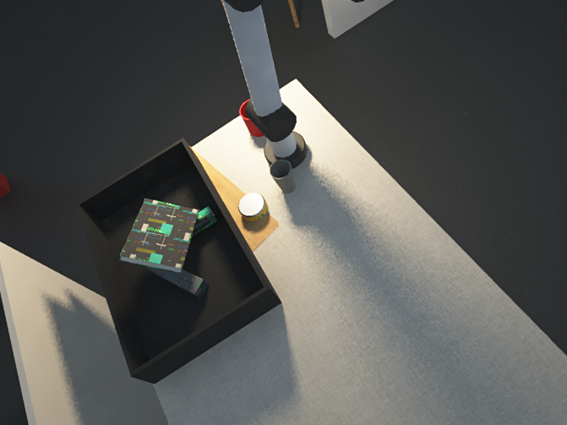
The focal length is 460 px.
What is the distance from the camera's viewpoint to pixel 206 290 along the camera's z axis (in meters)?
1.32

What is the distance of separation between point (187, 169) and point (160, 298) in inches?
17.57

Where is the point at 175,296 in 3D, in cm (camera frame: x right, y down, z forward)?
(-31.3, 24.2, 133.2)

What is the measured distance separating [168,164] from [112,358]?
0.77 m

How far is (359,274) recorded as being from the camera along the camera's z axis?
1231 mm

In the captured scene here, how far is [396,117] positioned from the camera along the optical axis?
227.9 centimetres

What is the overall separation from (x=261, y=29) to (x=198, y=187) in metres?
0.61

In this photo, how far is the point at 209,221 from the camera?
138.0 centimetres

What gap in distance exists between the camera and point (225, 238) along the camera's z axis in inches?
54.33

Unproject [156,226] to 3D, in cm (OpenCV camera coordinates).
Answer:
(-35.3, 3.8, 127.7)

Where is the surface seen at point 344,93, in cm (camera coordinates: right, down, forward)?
(32.2, -63.1, 243.5)

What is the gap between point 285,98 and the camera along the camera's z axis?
1.59 meters

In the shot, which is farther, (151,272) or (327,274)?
(151,272)

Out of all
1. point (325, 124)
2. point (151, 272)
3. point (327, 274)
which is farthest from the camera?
point (325, 124)

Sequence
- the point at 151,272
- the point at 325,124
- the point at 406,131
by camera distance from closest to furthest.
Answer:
the point at 151,272 < the point at 325,124 < the point at 406,131

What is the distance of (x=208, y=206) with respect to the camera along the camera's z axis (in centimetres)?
139.2

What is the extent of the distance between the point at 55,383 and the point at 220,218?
653mm

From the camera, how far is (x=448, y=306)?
113.8 centimetres

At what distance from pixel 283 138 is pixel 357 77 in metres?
1.31

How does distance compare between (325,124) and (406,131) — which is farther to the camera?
(406,131)

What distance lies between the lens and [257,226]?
1376 mm

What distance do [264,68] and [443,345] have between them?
788mm
